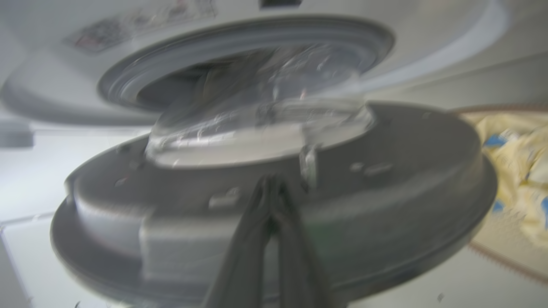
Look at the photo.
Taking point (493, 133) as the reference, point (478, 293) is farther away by 10 cm.
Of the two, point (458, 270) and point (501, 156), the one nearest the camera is point (501, 156).
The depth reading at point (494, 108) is 30 cm.
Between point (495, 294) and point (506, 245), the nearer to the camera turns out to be point (506, 245).
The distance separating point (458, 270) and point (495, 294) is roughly 8 cm.
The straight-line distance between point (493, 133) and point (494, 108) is 9 cm.
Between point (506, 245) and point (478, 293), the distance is 24 cm.
